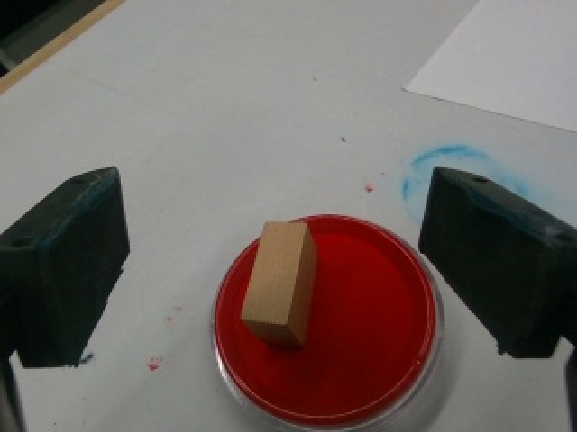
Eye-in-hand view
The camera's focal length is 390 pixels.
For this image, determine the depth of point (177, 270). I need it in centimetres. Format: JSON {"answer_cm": 17.7}
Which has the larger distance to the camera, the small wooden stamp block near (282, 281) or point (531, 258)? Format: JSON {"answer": "small wooden stamp block near (282, 281)"}
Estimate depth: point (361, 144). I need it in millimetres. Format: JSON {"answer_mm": 197}
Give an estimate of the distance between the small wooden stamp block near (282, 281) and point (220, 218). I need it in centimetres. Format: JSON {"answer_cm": 7.9}
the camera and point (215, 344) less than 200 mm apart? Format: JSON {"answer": true}
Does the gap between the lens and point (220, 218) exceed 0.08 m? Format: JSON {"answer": true}
